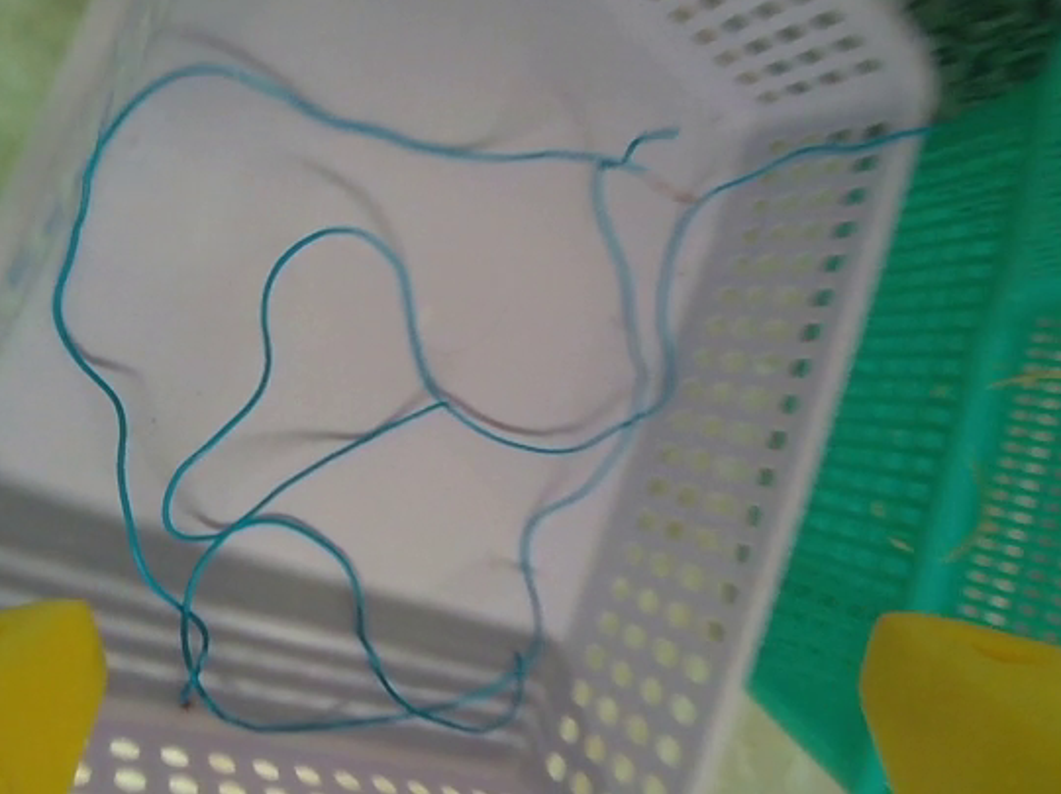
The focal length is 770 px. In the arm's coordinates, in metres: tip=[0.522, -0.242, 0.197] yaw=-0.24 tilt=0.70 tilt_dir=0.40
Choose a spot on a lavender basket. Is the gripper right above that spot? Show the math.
Lavender basket: at (805, 379)
Spot straight below the gripper: (167, 448)
Error right in the picture ≈ 0.207 m
Error up in the picture ≈ 0.019 m
Picture right, in the arm's axes = (cos(yaw), sin(yaw)) = (cos(-0.24), sin(-0.24)) = (0.971, -0.238)
Picture up, in the arm's axes = (-sin(yaw), cos(yaw)) = (0.238, 0.971)
Move = error right · picture right + error up · picture up = 0.207 · (0.971, -0.238) + 0.019 · (0.238, 0.971) = (0.206, -0.031) m
Target = tip + move = (0.522, -0.242) + (0.206, -0.031) = (0.728, -0.273) m
Distance to move = √(0.206² + (-0.031)²) = 0.208 m
Lined up (within 0.02 m)? 0.208 ≥ 0.02, so no
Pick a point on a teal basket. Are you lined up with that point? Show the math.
Teal basket: at (959, 440)
Spot straight below the gripper: (167, 448)
Error right in the picture ≈ 0.260 m
Error up in the picture ≈ -0.004 m
Picture right, in the arm's axes = (cos(yaw), sin(yaw)) = (cos(-0.24), sin(-0.24)) = (0.971, -0.238)
Picture up, in the arm's axes = (-sin(yaw), cos(yaw)) = (0.238, 0.971)
Move = error right · picture right + error up · picture up = 0.260 · (0.971, -0.238) + (-0.004) · (0.238, 0.971) = (0.252, -0.066) m
Target = tip + move = (0.522, -0.242) + (0.252, -0.066) = (0.774, -0.308) m
Distance to move = √(0.252² + (-0.066)²) = 0.260 m
Lined up (within 0.02 m)? 0.260 ≥ 0.02, so no
